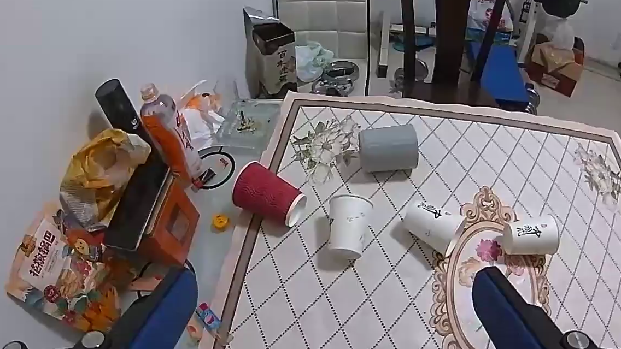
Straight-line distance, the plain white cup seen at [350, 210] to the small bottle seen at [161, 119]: 36 centimeters.
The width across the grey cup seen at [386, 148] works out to 11 centimeters.
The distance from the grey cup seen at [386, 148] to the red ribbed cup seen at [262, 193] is 23 centimeters.
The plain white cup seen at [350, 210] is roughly 6 centimeters across.
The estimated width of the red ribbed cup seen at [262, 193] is 7 centimeters.
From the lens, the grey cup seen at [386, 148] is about 60 centimeters away.
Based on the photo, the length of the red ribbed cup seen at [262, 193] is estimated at 13 centimeters.
